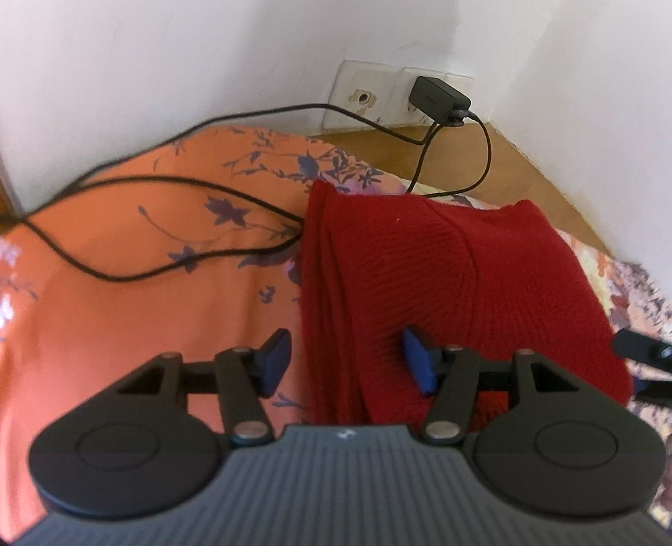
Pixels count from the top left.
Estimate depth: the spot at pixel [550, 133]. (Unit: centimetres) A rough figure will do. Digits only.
49
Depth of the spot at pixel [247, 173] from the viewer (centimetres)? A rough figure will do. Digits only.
26
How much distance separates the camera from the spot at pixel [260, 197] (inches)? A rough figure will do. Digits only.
10
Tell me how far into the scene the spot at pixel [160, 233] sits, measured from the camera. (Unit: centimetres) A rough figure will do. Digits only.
21
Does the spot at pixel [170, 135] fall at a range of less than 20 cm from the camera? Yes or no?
no
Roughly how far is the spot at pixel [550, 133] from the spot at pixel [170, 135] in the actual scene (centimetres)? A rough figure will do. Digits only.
63
